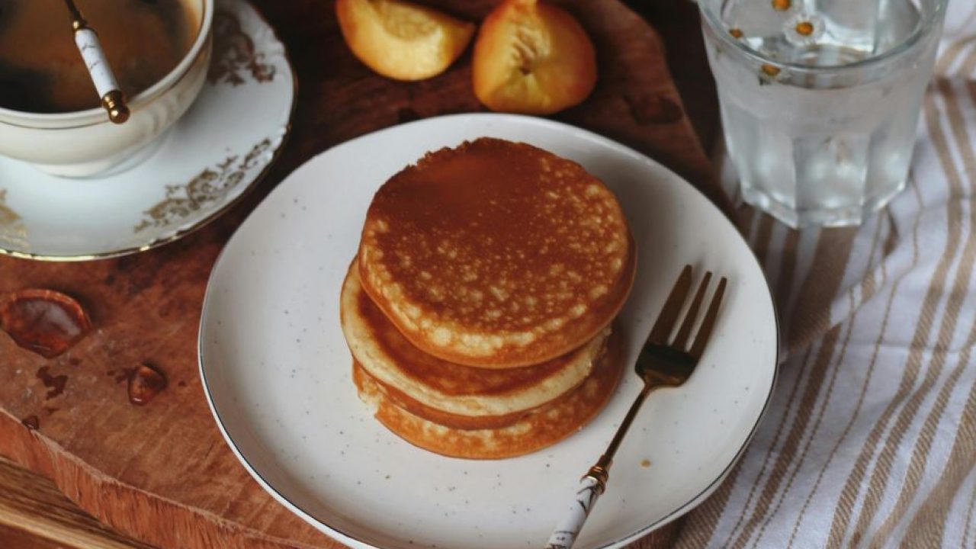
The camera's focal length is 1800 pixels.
Camera distance of the gold fork?
Answer:
About 64.9 cm
Of the point at (833, 263) and the pancake near (496, 255), which lies nearer to the camera?
Answer:
The pancake near (496, 255)
the depth at the fork tines?
Answer:
About 66.2 cm
the point at (322, 435) further than 80 cm from cam
Answer:
Nope
Estimate how far from the lens the point at (123, 203) is.
Answer:
About 70.8 cm
